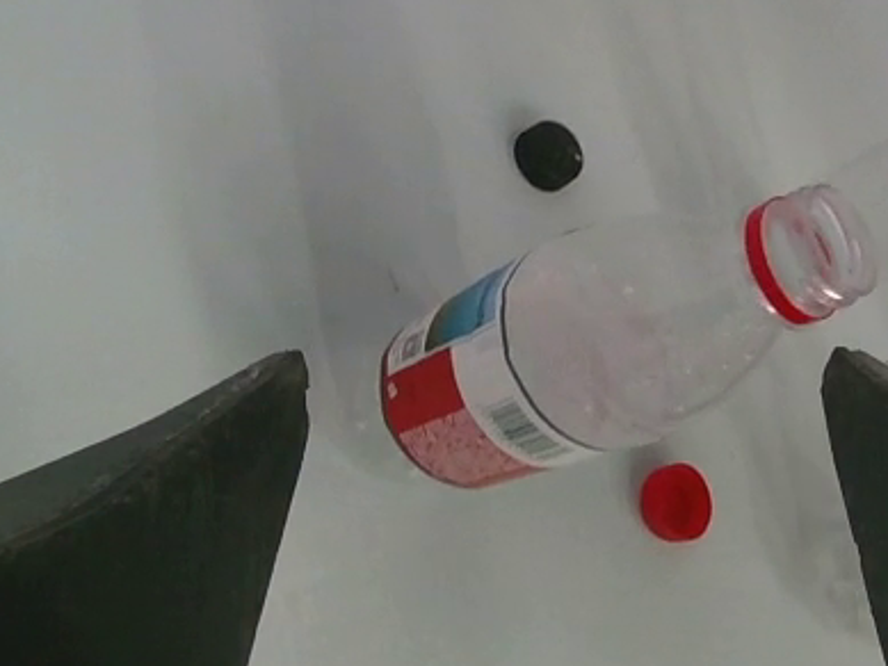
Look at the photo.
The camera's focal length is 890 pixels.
If the image were rotated a full 360 degrees, which side would the small round red plastic cap at pixel (674,500) be on, left or right? Return JSON.
Answer: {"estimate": "right"}
On which side should I place a label so it sits over the bottle at pixel (590,345), left or right? Return JSON.
Answer: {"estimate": "right"}
In a nearest-first ordering of the bottle at pixel (590,345) and the small round red plastic cap at pixel (674,500) by distance from the camera, would placing the small round red plastic cap at pixel (674,500) first be correct or wrong? Return JSON.
Answer: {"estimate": "wrong"}
If the bottle at pixel (590,345) were picked up and set down right beside the black cap at pixel (549,151), would it have moved mostly away from the camera or toward the camera? Return JSON.
Answer: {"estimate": "away from the camera"}
